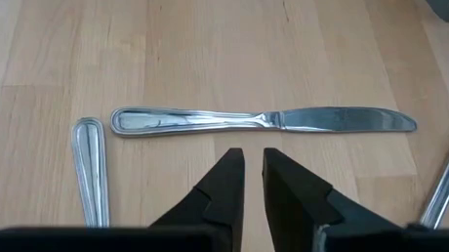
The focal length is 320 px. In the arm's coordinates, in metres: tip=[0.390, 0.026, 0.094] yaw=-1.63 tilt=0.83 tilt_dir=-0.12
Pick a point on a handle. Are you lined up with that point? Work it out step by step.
Handle: pixel (88, 167)
Going straight down, the gripper lands at: (228, 212)
Gap right in the image ≈ -0.087 m
Gap up in the image ≈ 0.024 m
Image right, in the arm's axes = (cos(yaw), sin(yaw)) = (cos(-1.63), sin(-1.63)) = (-0.059, -0.998)
Image up, in the arm's axes = (-sin(yaw), cos(yaw)) = (0.998, -0.059)
Move = gap right * image right + gap up * image up = -0.087 * (-0.059, -0.998) + 0.024 * (0.998, -0.059) = (0.029, 0.085) m
Goal = tip + move = (0.390, 0.026) + (0.029, 0.085) = (0.419, 0.111) m
Length of the move = sqrt(0.029^2 + 0.085^2) = 0.090 m
Lined up (within 0.02 m)? 0.090 >= 0.02, so no
